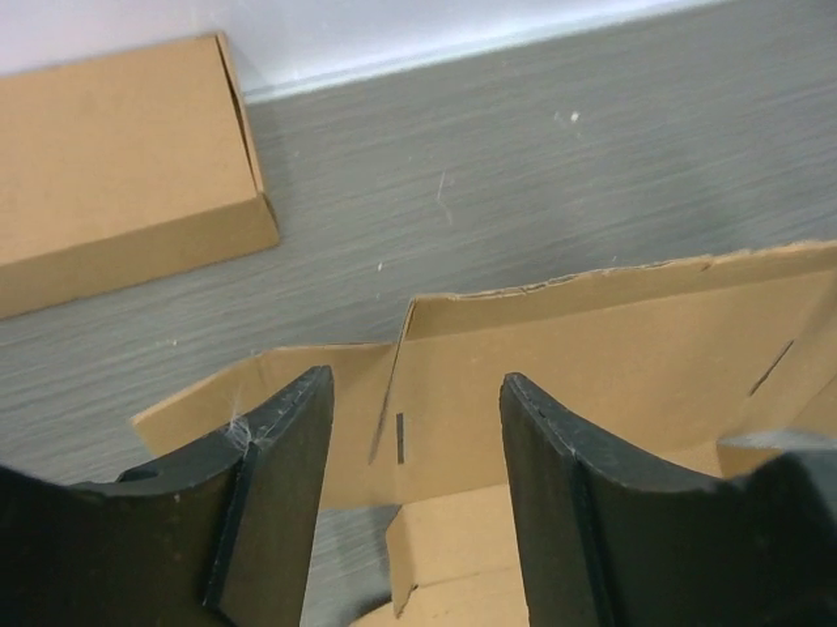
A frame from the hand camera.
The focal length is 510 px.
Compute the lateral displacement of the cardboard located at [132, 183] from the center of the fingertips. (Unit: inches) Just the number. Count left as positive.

+9.0

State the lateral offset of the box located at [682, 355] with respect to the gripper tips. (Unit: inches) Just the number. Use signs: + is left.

-6.1

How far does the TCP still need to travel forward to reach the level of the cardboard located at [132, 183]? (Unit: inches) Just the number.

10.2

